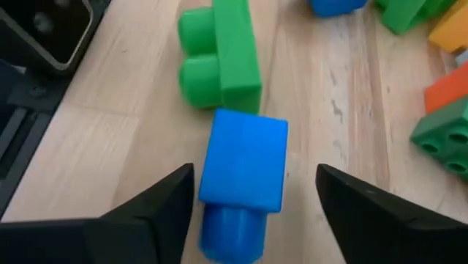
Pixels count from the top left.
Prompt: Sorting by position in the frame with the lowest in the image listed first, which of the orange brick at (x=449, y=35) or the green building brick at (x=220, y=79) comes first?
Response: the green building brick

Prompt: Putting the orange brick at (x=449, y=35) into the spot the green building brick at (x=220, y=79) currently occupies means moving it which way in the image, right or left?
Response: left

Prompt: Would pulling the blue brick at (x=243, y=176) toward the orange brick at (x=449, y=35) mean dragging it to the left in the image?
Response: no

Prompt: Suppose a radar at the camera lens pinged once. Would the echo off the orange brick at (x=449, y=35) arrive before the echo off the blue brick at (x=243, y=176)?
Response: no

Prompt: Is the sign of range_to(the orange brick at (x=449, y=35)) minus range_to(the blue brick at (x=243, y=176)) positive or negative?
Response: positive

